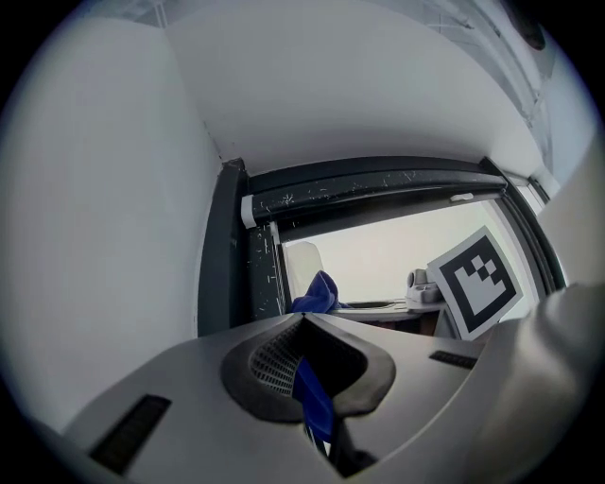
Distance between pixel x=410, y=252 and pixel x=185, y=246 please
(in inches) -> Estimated: 14.2 inches.
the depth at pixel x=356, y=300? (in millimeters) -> Roughly 218 millimeters from the viewpoint.
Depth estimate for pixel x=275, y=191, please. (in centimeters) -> Approximately 18.8 centimeters.
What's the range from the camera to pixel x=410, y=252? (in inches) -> Somewhere near 9.8 inches.
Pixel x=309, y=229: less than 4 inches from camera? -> No.
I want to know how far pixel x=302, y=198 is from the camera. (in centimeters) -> Pixel x=302, y=198 sits about 18.1 centimeters away.
